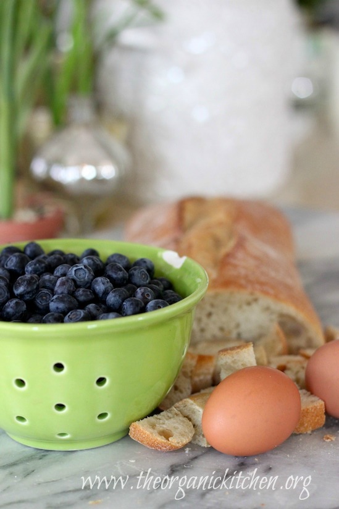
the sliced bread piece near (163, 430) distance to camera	521 mm
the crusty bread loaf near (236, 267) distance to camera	662 mm
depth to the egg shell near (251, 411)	491 mm
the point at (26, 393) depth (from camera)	490 mm
